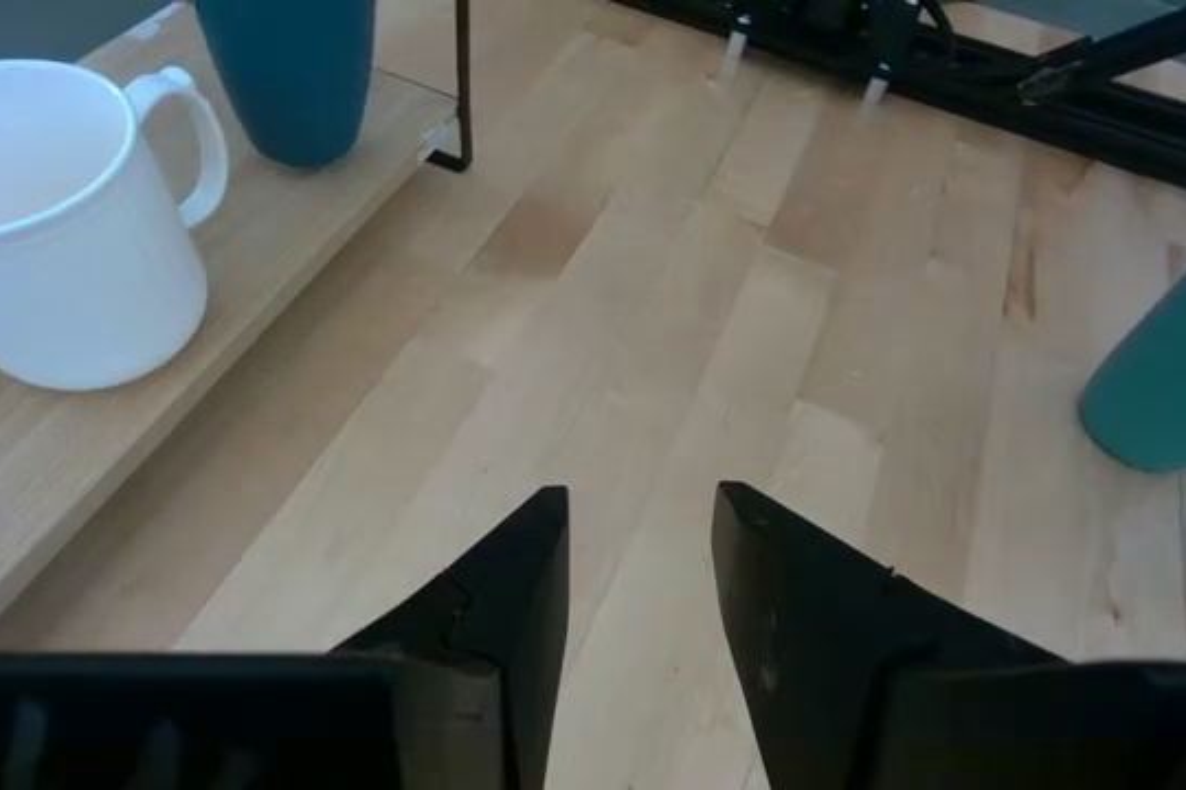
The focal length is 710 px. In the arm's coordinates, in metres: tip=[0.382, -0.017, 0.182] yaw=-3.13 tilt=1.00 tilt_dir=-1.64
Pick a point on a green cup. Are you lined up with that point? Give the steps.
Green cup: pixel (1184, 376)
Spot straight below the gripper: (524, 765)
Offset right in the picture ≈ 0.281 m
Offset up in the picture ≈ 0.148 m
Picture right, in the arm's axes = (cos(yaw), sin(yaw)) = (cos(-3.13), sin(-3.13)) = (-1.000, -0.012)
Picture up, in the arm's axes = (-sin(yaw), cos(yaw)) = (0.012, -1.000)
Move = offset right * picture right + offset up * picture up = 0.281 * (-1.000, -0.012) + 0.148 * (0.012, -1.000) = (-0.279, -0.151) m
Target = tip + move = (0.382, -0.017) + (-0.279, -0.151) = (0.103, -0.168) m
Length of the move = sqrt((-0.279)^2 + (-0.151)^2) = 0.317 m
Lined up (within 0.02 m)? 0.317 >= 0.02, so no
